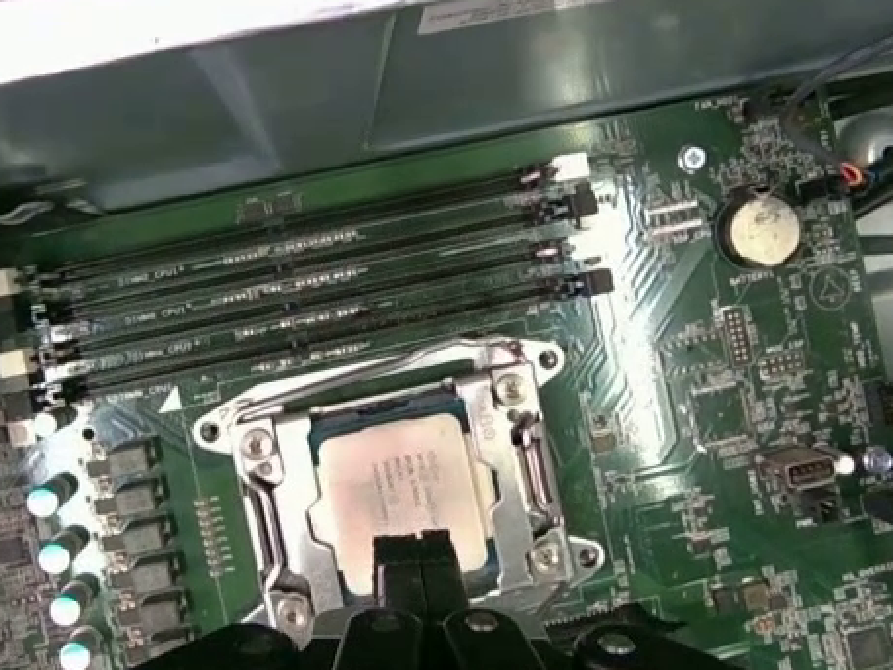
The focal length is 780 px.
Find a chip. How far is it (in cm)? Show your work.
Position in the image: (406, 477)
Opposite edges: (313, 523), (491, 483)
Span in pixels = √((491 − 313)² + (523 − 483)²) = 182 px
Actual span ≈ 4.8 cm
Depth = focal length × actual span / span in pixels = 780 × 4.8 / 182 = 20.6 cm
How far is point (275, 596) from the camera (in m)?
0.205
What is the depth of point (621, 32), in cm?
13.5
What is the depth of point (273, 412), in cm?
20.9
